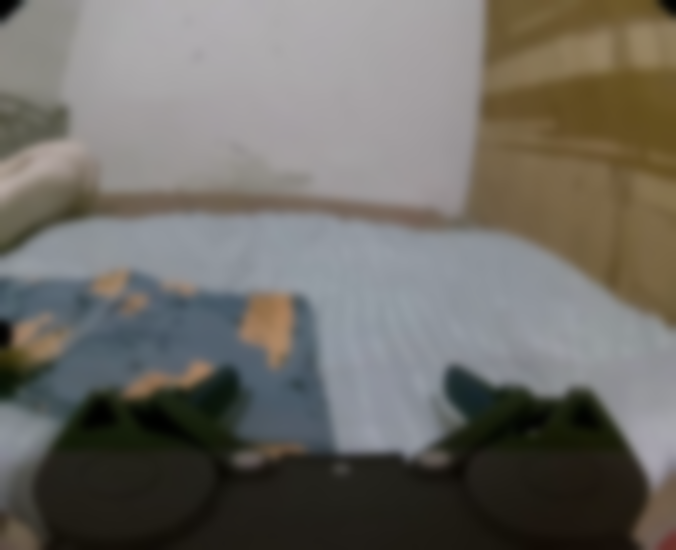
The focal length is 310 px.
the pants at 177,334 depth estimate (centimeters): 21.0
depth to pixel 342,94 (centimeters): 123.9
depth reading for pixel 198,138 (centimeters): 127.7
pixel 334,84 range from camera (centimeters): 121.8
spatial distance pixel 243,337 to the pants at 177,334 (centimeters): 5.2
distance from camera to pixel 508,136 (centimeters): 102.4
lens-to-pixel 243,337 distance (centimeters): 22.0
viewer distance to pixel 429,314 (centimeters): 30.3
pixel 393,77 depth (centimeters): 120.6
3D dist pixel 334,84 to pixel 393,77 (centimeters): 27.3
